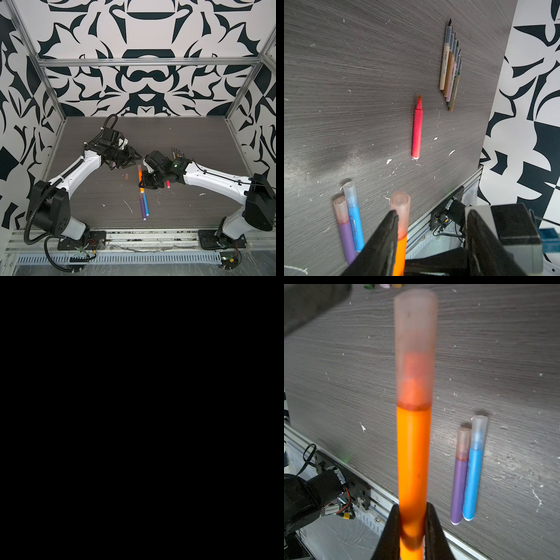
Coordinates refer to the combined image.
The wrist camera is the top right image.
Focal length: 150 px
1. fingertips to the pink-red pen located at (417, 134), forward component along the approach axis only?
20 cm.
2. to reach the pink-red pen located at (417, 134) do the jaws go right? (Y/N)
N.
